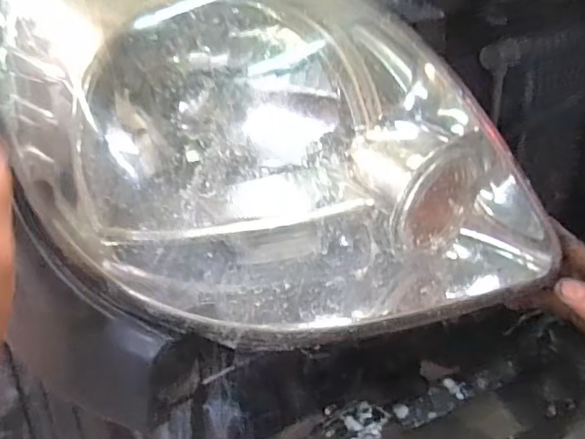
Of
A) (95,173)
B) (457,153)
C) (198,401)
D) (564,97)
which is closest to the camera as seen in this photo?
(95,173)

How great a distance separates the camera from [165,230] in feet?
0.928

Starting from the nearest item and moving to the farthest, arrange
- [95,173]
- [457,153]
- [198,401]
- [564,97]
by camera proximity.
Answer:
[95,173], [457,153], [198,401], [564,97]

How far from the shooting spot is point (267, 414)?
0.507 meters

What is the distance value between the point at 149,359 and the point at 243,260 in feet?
0.268

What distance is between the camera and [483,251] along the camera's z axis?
1.397 feet

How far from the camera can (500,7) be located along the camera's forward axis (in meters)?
0.500

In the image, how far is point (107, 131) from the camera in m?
0.274

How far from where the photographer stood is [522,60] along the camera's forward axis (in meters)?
0.537

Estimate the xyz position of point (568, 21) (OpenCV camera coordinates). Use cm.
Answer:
(27.9, -20.6, 56.0)

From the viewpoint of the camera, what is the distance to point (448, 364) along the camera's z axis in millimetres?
777

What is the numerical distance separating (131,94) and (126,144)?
28 millimetres

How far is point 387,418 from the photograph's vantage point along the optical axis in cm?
38.0

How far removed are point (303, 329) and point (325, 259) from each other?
0.043 m

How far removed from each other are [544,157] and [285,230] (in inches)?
17.59

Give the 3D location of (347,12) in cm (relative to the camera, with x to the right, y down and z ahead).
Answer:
(3.6, -14.0, 34.7)

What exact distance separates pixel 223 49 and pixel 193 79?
2.7cm

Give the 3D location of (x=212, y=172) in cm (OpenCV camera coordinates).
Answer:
(-4.5, -2.7, 28.4)

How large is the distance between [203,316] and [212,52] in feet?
0.502

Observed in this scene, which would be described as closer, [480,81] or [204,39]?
[204,39]

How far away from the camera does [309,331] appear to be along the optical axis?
12.48 inches

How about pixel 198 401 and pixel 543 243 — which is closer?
pixel 543 243

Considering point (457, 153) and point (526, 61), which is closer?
point (457, 153)
